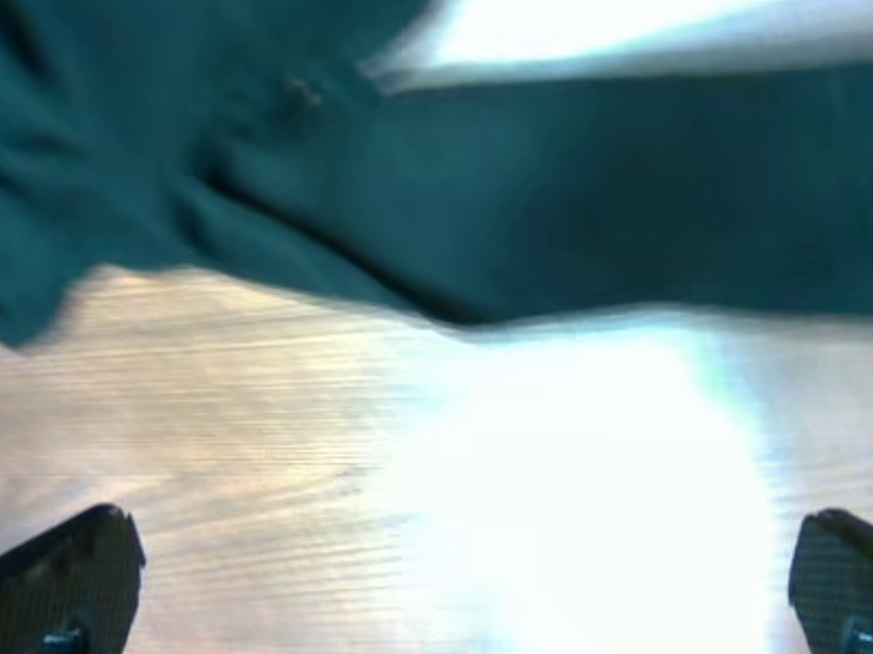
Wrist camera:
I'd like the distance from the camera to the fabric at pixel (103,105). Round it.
About 32 cm

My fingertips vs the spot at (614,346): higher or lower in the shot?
Lower

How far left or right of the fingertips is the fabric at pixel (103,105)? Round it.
17 cm left

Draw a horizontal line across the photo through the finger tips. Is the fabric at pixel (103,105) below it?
No

